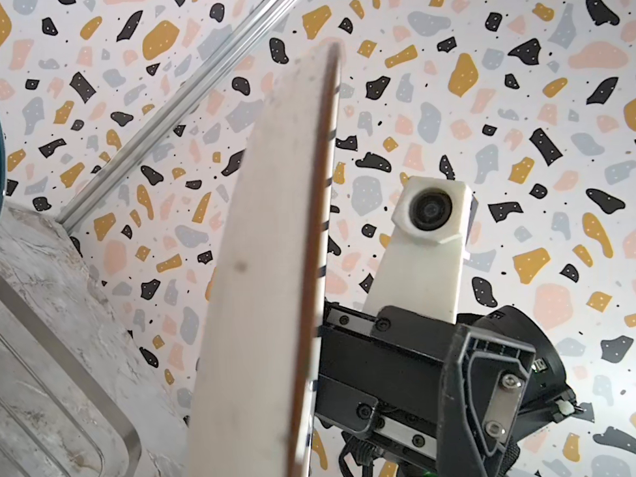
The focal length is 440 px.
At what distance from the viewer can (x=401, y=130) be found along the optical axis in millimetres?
803

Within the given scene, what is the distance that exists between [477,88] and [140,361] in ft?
2.207

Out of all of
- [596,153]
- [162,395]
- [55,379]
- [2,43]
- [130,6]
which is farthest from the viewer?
[596,153]

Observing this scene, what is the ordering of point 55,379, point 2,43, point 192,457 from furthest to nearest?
1. point 2,43
2. point 55,379
3. point 192,457

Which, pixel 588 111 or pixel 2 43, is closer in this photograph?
pixel 2 43

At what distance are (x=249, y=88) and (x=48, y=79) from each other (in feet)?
1.152

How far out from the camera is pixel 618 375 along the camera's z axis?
0.734 meters

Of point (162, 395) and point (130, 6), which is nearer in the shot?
point (130, 6)

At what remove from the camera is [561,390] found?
30.8cm

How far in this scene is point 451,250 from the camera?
270 millimetres

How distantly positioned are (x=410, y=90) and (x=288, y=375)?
80.0 cm

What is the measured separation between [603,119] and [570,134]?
0.149ft

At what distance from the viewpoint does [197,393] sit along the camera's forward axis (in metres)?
0.062

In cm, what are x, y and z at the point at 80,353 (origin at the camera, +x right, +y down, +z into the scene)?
(-30.2, 13.7, 49.7)

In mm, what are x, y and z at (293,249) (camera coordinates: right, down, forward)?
(-4, 2, 66)

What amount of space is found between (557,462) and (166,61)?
81.6 cm

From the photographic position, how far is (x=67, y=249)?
658 millimetres

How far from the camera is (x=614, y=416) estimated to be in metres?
0.722

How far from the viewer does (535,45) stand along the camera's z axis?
2.697ft

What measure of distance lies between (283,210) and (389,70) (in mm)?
793

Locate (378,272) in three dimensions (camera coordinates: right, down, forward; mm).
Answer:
(33, 21, 279)

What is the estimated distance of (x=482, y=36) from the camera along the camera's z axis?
82.2 centimetres

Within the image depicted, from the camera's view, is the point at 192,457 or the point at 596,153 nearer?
the point at 192,457
